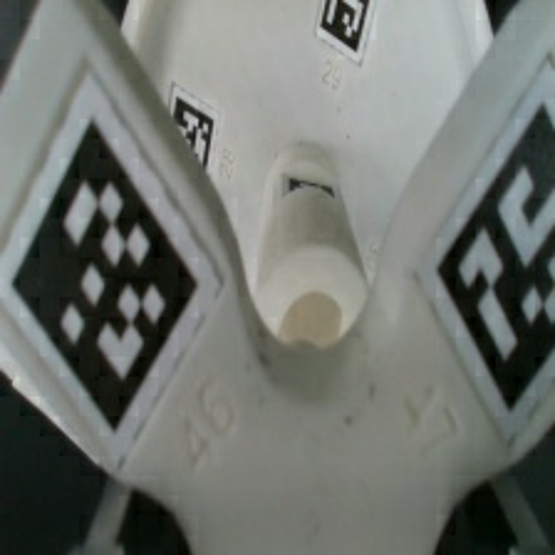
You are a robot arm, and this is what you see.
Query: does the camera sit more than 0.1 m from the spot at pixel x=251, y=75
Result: Yes.
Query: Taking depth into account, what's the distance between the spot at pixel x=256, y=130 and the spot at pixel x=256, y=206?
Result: About 0.023 m.
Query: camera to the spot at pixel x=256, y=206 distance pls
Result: About 0.212 m.
